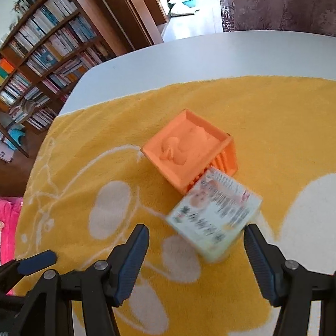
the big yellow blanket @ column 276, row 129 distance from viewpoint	17.8cm
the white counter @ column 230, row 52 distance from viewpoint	25.3cm
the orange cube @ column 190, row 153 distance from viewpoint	13.5cm
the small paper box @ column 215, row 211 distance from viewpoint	11.8cm
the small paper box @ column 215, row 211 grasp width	4.4cm
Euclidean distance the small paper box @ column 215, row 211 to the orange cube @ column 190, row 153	4.5cm
